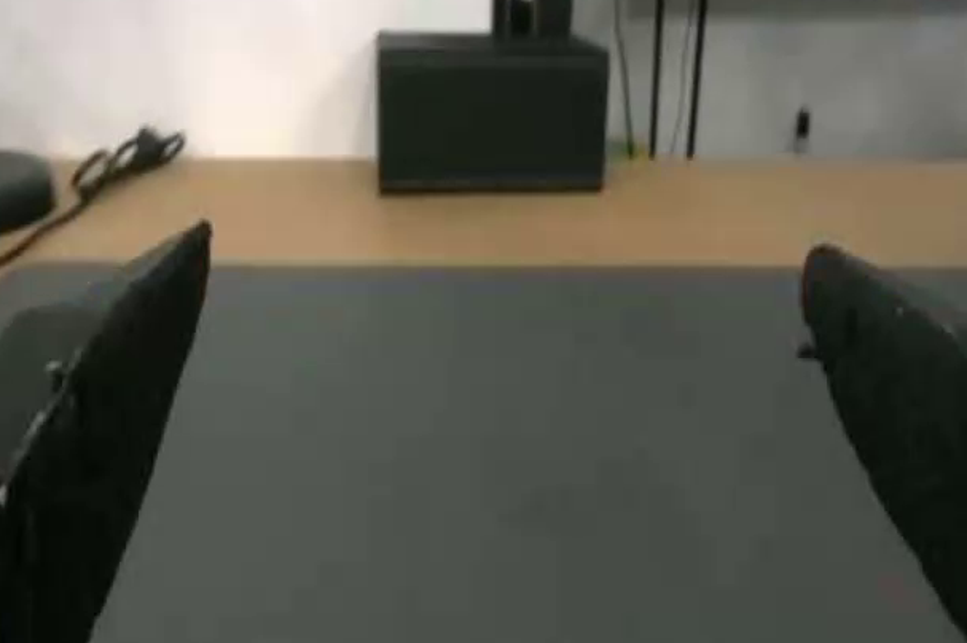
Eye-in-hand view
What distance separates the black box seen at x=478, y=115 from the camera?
66.3 cm
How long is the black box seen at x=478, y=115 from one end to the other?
19.5 cm
